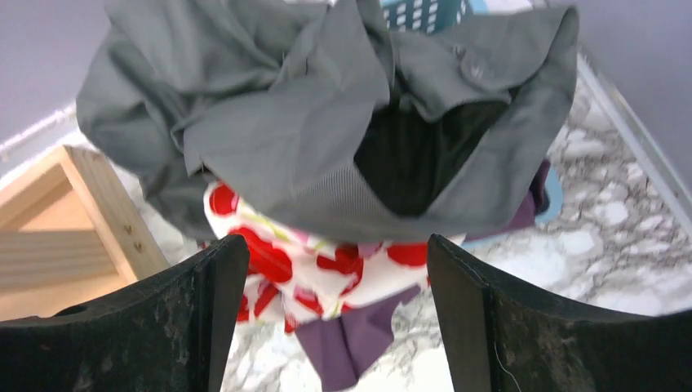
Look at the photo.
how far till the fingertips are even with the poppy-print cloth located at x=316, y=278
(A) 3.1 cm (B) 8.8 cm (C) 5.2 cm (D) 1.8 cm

(A) 3.1 cm

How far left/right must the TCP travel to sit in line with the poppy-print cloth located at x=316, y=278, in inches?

left: 0.6 in

